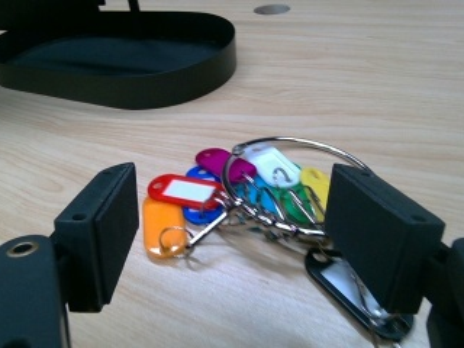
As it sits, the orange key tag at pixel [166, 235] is 0.017 m tall.
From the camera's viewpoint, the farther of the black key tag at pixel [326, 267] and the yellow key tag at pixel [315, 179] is the yellow key tag.
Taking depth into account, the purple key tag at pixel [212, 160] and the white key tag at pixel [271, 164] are 0.037 m apart.
